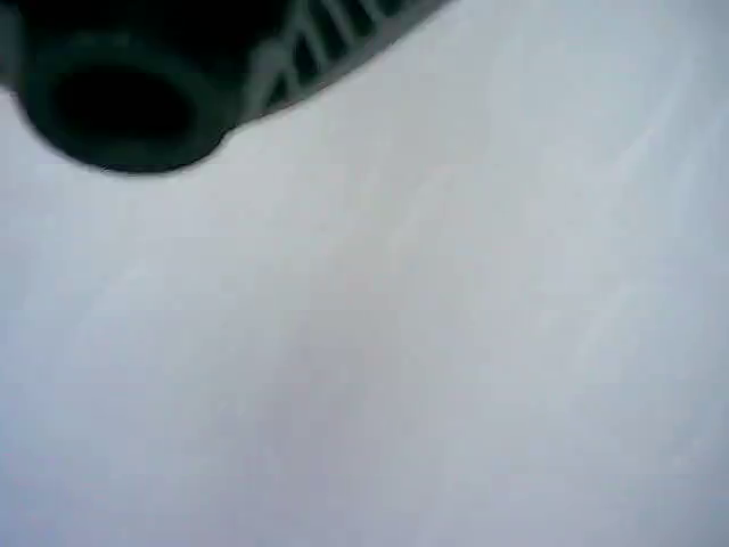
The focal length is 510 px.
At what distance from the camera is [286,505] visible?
0.979 feet

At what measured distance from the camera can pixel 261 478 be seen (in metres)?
0.303

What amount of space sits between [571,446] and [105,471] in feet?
0.903

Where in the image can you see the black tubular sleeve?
(113,107)

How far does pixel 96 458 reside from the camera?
305 mm

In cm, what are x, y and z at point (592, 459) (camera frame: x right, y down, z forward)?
(12.7, 10.9, 30.4)

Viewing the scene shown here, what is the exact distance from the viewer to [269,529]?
0.295 m

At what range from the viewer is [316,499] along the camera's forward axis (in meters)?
0.299

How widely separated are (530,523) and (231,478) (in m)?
0.175

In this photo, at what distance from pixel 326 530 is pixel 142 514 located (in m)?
0.106

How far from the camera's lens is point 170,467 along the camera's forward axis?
0.997 feet

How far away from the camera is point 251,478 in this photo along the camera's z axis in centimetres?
30.2

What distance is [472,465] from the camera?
30.4 centimetres

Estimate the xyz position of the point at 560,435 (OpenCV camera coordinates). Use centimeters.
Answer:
(11.0, 9.6, 30.7)

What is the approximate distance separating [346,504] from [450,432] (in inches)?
2.88
